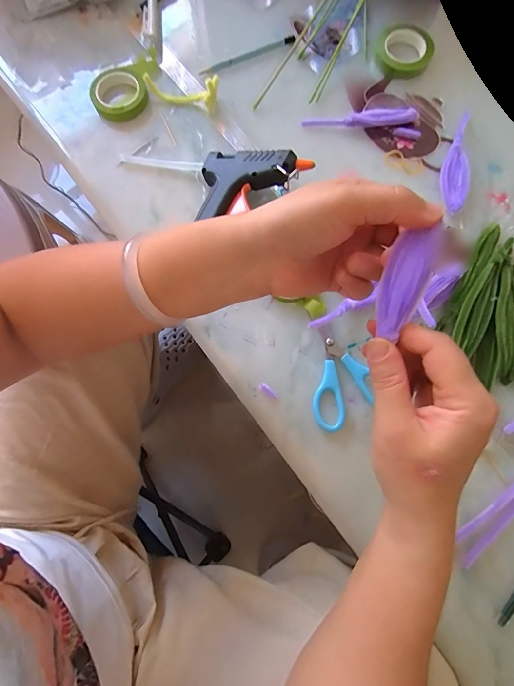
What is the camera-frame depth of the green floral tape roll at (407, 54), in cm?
41.0
